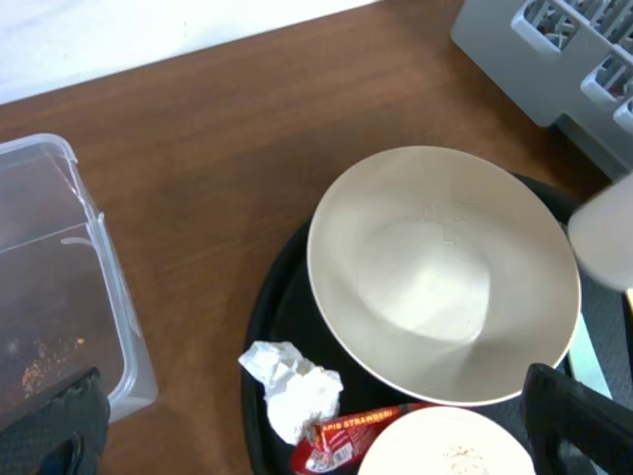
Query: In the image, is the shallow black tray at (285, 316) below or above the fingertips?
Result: Above
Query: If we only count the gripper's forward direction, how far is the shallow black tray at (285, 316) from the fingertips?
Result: 20.1cm
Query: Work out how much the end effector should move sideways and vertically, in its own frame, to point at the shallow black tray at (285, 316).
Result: Left: 2.6cm / down: 12.8cm
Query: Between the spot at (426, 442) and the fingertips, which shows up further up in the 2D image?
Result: The fingertips
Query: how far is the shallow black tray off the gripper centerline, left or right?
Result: Left: 2.6cm
